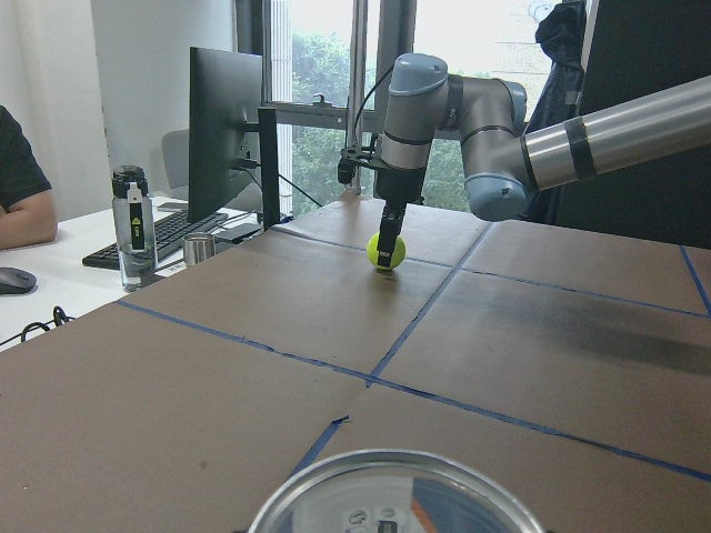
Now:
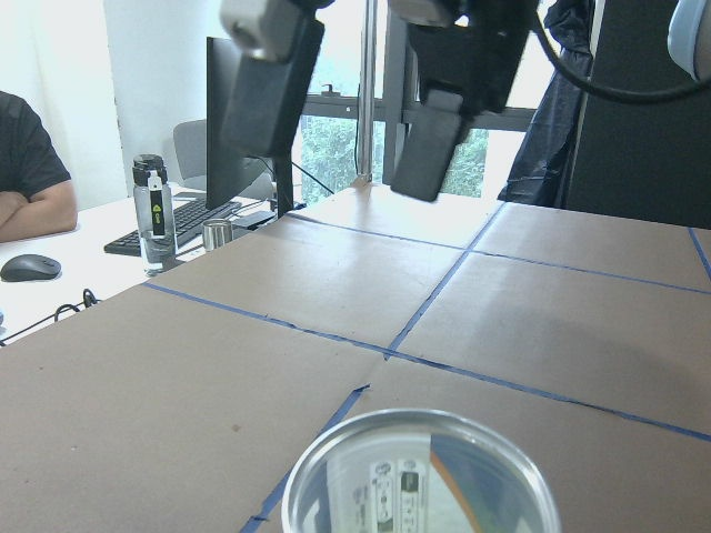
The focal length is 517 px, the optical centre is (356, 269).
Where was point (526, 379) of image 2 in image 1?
[513, 409]
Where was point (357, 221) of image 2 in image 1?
[343, 236]
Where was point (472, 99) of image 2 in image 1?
moved
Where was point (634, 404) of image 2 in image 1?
[627, 439]
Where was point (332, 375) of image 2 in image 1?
[310, 405]
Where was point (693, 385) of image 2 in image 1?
[688, 417]
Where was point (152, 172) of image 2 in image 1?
[132, 184]
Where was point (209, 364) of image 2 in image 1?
[179, 392]
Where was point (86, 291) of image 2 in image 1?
[56, 308]
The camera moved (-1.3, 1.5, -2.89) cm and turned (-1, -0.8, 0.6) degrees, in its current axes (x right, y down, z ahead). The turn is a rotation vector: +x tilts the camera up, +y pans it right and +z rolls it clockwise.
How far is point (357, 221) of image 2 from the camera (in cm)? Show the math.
In image 1: (343, 236)
Lens distortion: small
Corrected for the turn = (343, 236) rotated by (1, 0.8, -0.6) degrees = (350, 227)
Disparity in x = 350 - 357 = -7 px, too small to triangulate
Depth ≈ 110.9 cm
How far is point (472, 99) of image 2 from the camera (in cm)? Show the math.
In image 1: it moved, so can't triangulate
Depth ≈ 30.7 cm
